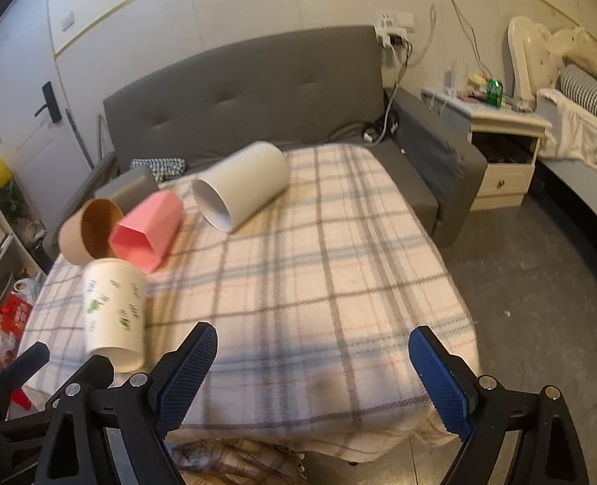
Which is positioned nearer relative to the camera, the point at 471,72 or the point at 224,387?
the point at 224,387

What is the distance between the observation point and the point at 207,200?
0.966 ft

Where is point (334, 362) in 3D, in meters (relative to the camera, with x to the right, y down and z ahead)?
(0.024, 0.081, 0.163)

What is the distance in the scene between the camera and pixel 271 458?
234 mm

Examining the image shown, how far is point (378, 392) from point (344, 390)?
22mm

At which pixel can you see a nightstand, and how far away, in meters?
(505,139), 0.822 meters

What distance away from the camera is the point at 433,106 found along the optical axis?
2.786 ft

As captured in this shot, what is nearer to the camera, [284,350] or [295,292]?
[284,350]

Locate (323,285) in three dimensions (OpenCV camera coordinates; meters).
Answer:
(0.020, 0.035, 0.212)

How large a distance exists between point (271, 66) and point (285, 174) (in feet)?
2.39

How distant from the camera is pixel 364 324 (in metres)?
0.18

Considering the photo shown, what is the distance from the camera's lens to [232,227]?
0.27m

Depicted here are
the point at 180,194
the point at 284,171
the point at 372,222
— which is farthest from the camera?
the point at 180,194

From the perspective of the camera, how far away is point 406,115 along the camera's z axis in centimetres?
72.2

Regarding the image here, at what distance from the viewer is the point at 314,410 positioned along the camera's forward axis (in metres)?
0.14

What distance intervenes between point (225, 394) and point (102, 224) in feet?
1.00

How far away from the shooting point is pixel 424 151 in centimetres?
65.0

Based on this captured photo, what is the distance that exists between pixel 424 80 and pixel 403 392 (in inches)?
47.46
